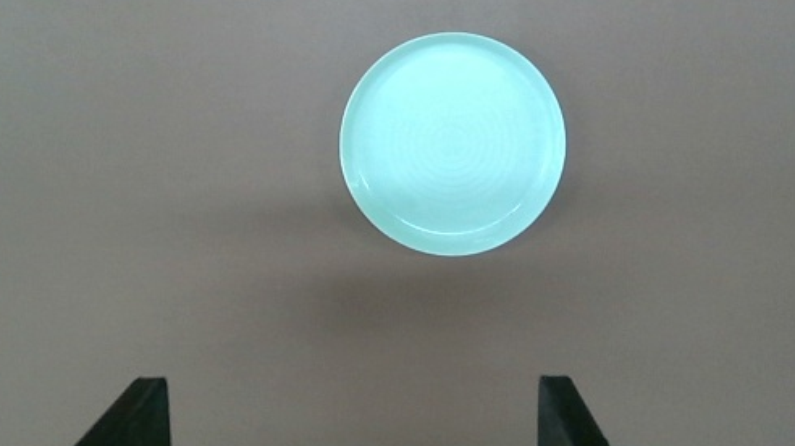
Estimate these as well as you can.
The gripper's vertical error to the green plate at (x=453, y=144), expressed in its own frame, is 38 millimeters up.
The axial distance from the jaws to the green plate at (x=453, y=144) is 364 millimeters.
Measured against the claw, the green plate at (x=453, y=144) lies right.
